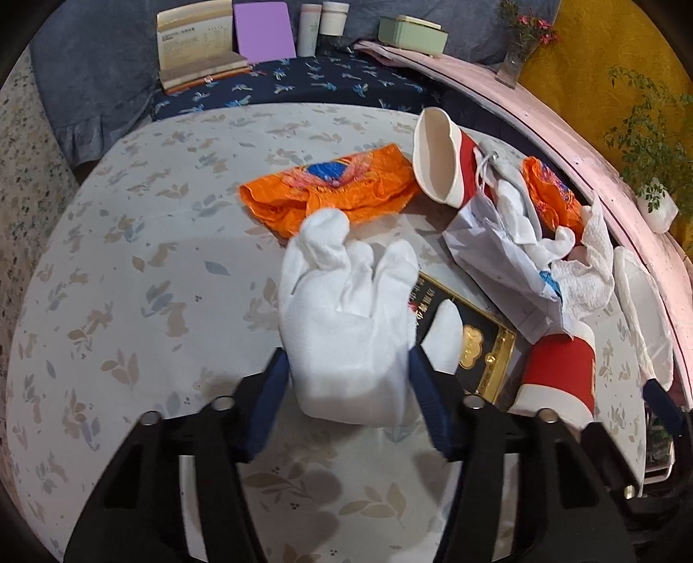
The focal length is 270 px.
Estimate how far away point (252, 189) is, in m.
0.164
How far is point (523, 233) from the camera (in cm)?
16.5
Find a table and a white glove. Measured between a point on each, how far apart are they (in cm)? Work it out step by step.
Table: pixel (130, 282), depth ≈ 13.8 cm
White glove: pixel (347, 321), depth ≈ 10.9 cm
Gap in the image plane ≈ 15.0 cm
Depth gap = 13.8 - 10.9 = 2.9 cm
Total distance = √(gap in the image plane² + depth gap²) = √(15.0² + 2.9²) = 15.3 cm
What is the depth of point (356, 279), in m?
0.123
